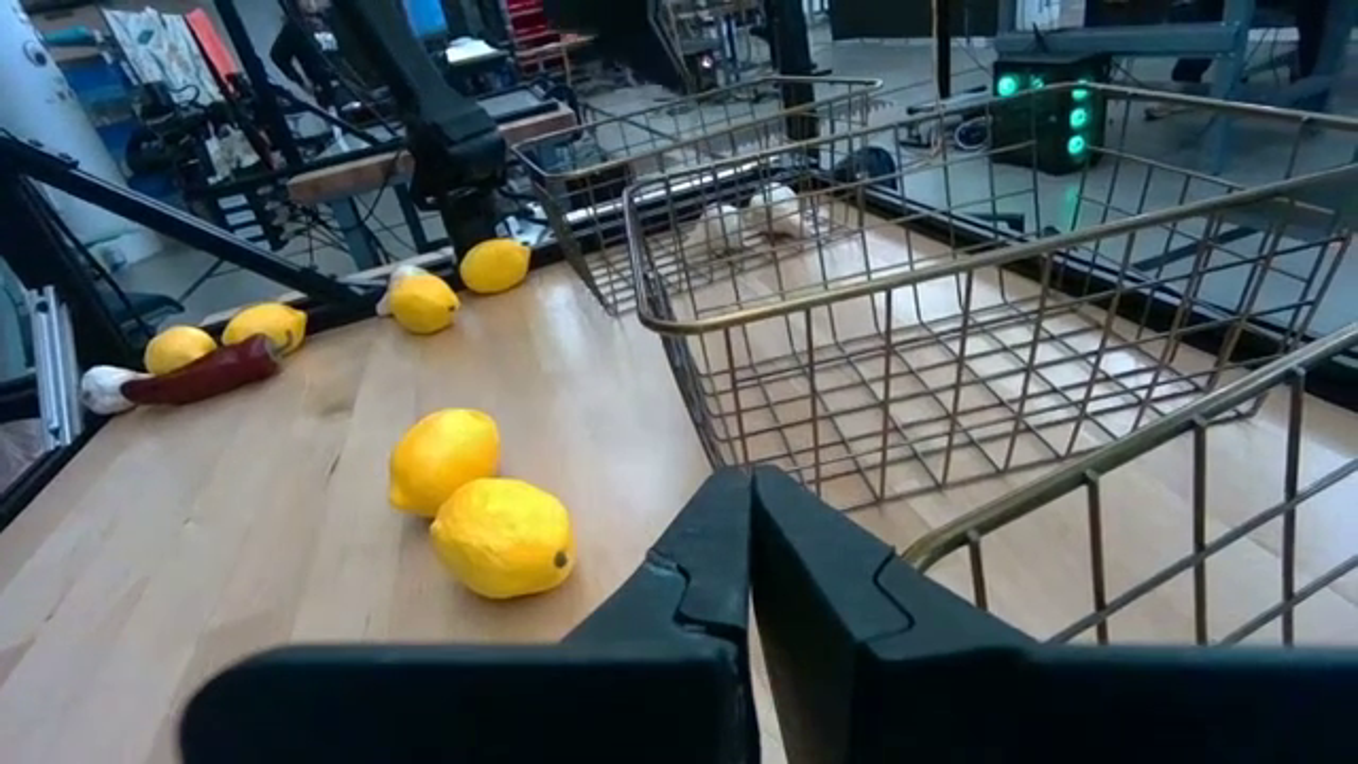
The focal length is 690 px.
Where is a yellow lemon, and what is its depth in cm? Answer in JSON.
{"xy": [501, 537], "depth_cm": 28.5}
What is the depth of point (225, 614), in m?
0.335
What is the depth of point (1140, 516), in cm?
26.0
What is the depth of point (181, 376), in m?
0.583
